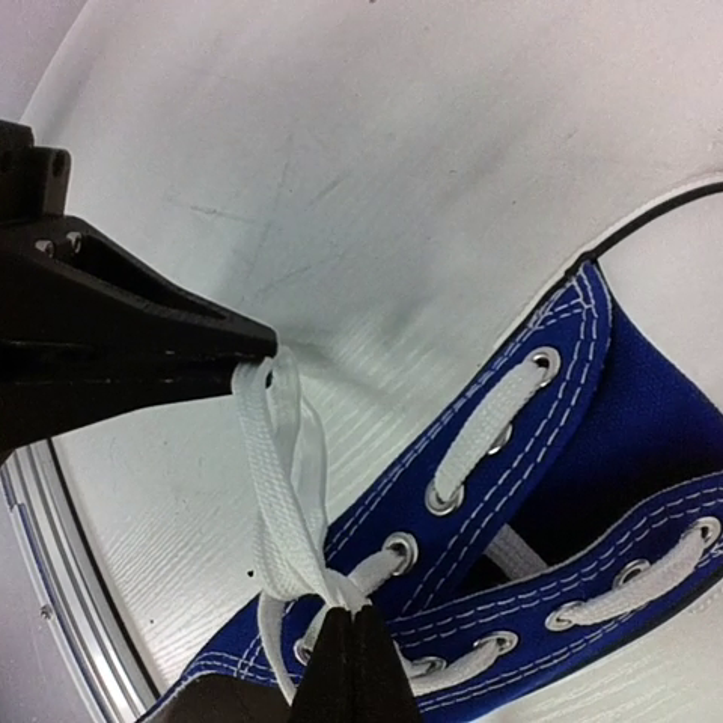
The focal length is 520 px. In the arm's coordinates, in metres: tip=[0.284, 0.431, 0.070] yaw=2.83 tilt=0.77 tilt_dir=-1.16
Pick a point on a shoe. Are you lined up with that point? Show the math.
Shoe: pixel (646, 430)
Going straight down, the gripper lands at: (392, 606)
Offset right in the picture ≈ 0.050 m
Offset up in the picture ≈ 0.038 m
Picture right, in the arm's axes = (cos(yaw), sin(yaw)) = (cos(2.83), sin(2.83)) = (-0.952, 0.307)
Picture up, in the arm's axes = (-sin(yaw), cos(yaw)) = (-0.307, -0.952)
Move = offset right × picture right + offset up × picture up = 0.050 × (-0.952, 0.307) + 0.038 × (-0.307, -0.952) = (-0.059, -0.021) m
Target = tip + move = (0.284, 0.431) + (-0.059, -0.021) = (0.225, 0.410) m
Distance to move = √((-0.059)² + (-0.021)²) = 0.063 m
Lined up (within 0.02 m)? 0.063 ≥ 0.02, so no
